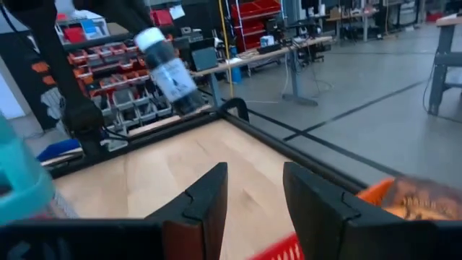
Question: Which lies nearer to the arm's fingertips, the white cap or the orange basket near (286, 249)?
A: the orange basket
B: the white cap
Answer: A

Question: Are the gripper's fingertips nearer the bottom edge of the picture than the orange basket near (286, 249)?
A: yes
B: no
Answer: B

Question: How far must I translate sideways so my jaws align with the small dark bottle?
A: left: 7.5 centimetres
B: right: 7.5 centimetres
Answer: A

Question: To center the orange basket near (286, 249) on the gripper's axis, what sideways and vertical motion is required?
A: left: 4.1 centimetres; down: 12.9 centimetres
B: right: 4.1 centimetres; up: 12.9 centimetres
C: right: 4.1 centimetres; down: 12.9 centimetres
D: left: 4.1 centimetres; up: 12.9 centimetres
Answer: C

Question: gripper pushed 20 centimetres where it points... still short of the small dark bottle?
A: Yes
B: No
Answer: B

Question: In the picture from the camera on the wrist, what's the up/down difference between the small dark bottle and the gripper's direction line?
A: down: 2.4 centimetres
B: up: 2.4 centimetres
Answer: B

